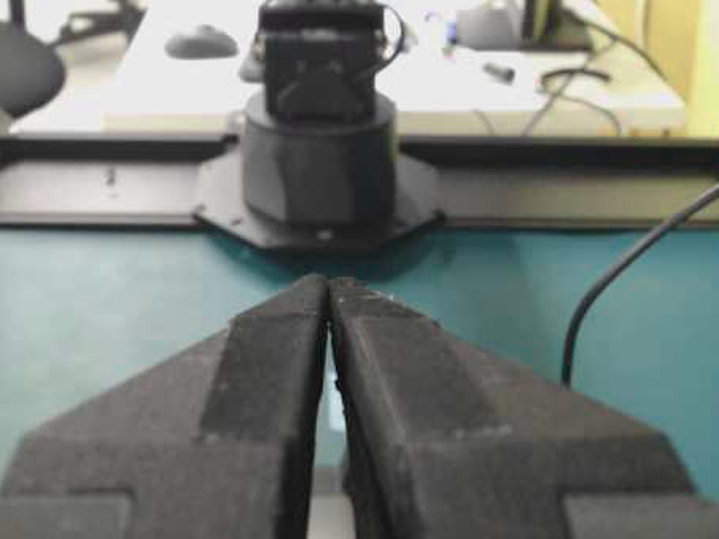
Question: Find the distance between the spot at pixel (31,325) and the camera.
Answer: I'd say 67.3 centimetres.

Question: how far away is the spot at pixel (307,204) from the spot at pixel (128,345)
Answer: Roughly 15.5 centimetres.

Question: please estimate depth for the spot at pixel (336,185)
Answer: Its depth is about 69.8 centimetres.

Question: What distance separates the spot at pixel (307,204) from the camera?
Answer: 70.9 centimetres or so.

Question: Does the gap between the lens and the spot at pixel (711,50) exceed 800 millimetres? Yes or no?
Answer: yes

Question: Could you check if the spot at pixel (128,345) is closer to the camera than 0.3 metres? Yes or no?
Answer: no

